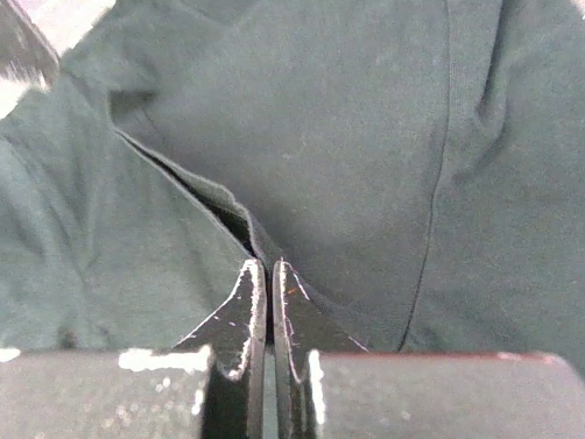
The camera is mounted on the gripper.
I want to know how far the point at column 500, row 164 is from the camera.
20.9 cm, roughly.
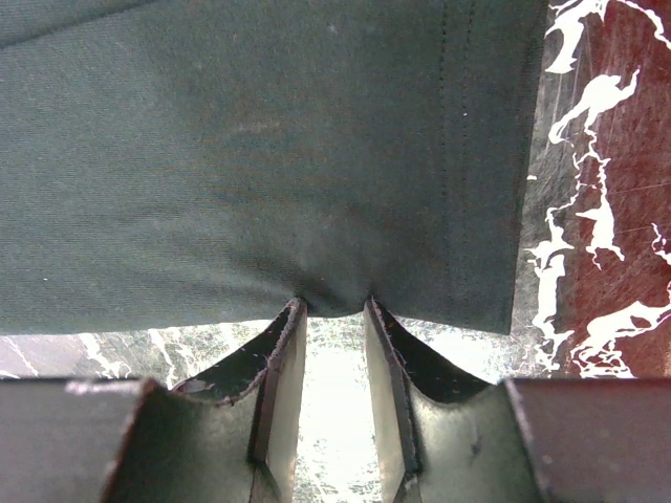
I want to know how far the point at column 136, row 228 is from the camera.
14.6 cm, roughly.
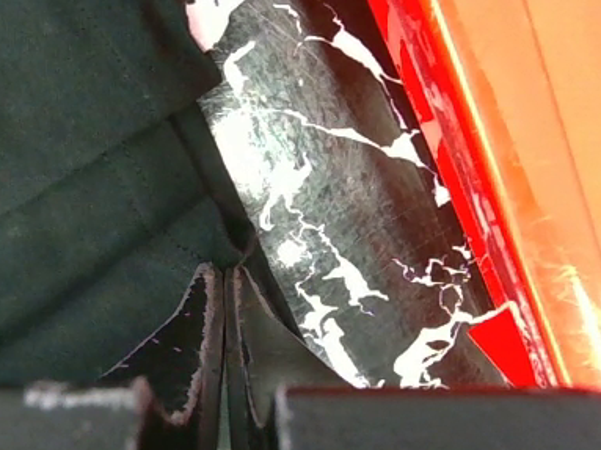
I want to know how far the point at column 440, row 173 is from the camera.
18.0 cm, roughly.
